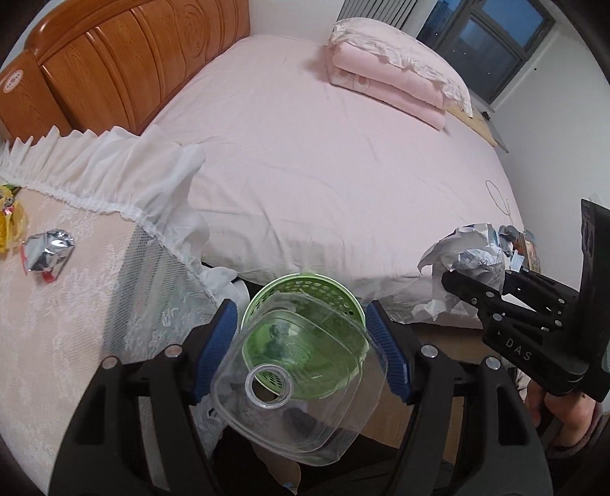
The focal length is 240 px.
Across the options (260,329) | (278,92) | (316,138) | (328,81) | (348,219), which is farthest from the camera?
(328,81)

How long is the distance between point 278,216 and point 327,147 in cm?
31.0

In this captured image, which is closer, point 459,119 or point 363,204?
point 363,204

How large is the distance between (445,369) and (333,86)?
3.732ft

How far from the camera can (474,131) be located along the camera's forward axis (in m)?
1.214

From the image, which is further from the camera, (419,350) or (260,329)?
(260,329)

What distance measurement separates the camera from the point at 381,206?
2.098 feet

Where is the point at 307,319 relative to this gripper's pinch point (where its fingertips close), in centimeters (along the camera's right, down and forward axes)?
(0.4, 0.8, 0.9)

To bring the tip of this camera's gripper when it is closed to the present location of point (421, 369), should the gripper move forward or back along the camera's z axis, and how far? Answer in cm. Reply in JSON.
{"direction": "back", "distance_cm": 6.3}

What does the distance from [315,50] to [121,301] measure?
1555 mm

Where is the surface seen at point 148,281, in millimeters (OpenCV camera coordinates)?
(-145, 31, 189)

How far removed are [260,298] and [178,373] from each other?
40.0 centimetres

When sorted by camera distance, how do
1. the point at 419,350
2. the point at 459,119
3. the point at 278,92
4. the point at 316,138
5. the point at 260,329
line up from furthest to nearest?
the point at 459,119
the point at 278,92
the point at 316,138
the point at 260,329
the point at 419,350

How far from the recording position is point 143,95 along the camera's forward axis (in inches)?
19.05

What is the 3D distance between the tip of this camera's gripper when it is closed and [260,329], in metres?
0.029

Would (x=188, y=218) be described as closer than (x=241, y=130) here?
Yes

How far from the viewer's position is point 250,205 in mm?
550

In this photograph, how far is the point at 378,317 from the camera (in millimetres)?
100

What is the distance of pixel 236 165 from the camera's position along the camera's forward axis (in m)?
0.585

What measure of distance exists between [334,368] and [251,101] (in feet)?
2.815

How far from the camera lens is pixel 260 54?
89.7cm

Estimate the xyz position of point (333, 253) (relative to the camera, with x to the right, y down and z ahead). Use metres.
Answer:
(0.076, 0.012, 0.557)

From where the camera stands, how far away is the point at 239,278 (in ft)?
1.934

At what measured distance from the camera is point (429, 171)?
78.6 cm

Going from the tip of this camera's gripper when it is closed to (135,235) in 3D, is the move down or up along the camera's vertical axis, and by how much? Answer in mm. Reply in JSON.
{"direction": "up", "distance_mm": 46}

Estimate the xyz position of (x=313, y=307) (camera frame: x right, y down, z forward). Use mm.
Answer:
(8, 36, 142)

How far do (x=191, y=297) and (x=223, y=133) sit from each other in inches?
21.50
